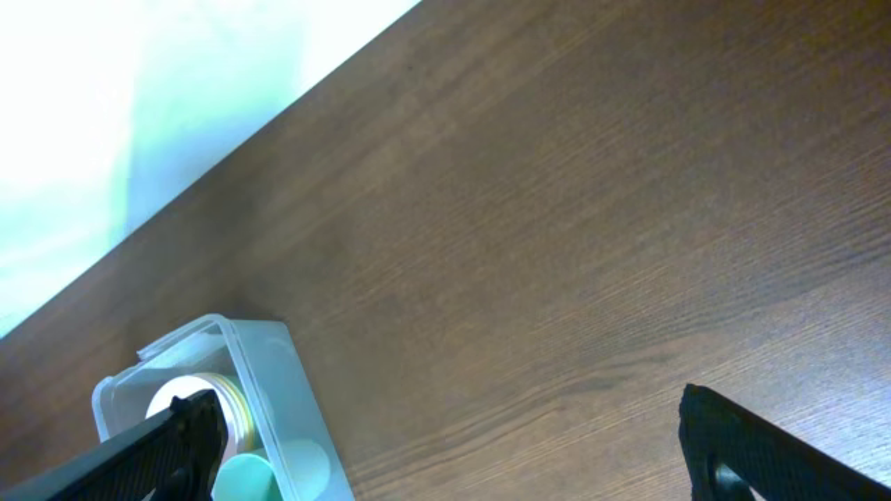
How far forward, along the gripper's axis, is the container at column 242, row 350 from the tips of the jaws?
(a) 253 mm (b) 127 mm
(a)
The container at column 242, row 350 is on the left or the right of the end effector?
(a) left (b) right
(a)
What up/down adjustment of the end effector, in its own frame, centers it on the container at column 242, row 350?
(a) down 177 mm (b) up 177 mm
(a)
